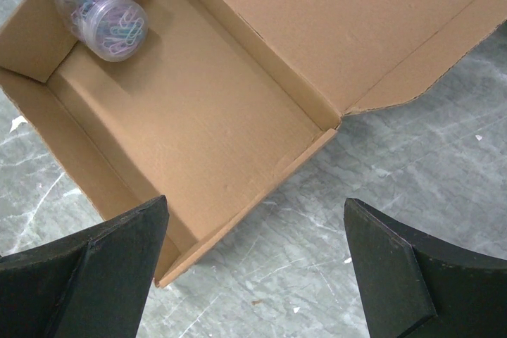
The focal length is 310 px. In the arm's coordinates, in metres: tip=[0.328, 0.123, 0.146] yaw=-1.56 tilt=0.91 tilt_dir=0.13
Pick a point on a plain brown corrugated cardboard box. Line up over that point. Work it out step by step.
Plain brown corrugated cardboard box: pixel (192, 122)
Where the gripper would land: (285, 192)
Gap right in the picture ≈ -0.090 m
Gap up in the picture ≈ 0.068 m
Picture right, in the arm's axes = (cos(yaw), sin(yaw)) = (cos(-1.56), sin(-1.56)) = (0.011, -1.000)
Picture up, in the arm's axes = (-sin(yaw), cos(yaw)) = (1.000, 0.011)
Move = gap right * picture right + gap up * picture up = -0.090 * (0.011, -1.000) + 0.068 * (1.000, 0.011) = (0.067, 0.091) m
Target = tip + move = (0.328, 0.123) + (0.067, 0.091) = (0.395, 0.214) m
Distance to move = sqrt(0.067^2 + 0.091^2) = 0.113 m
Already lined up (within 0.02 m)? 0.113 >= 0.02, so no
